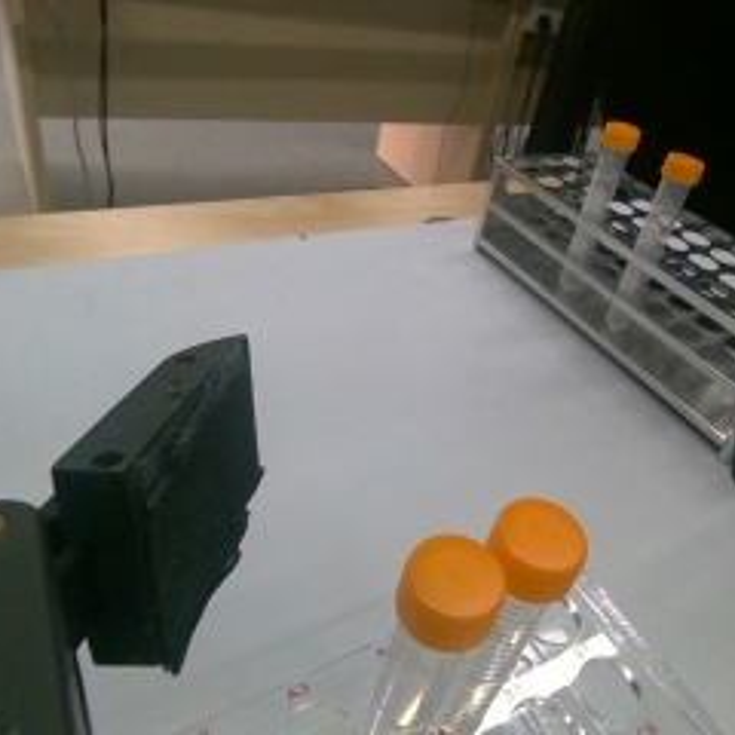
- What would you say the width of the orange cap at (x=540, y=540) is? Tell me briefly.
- 1.9 centimetres wide.
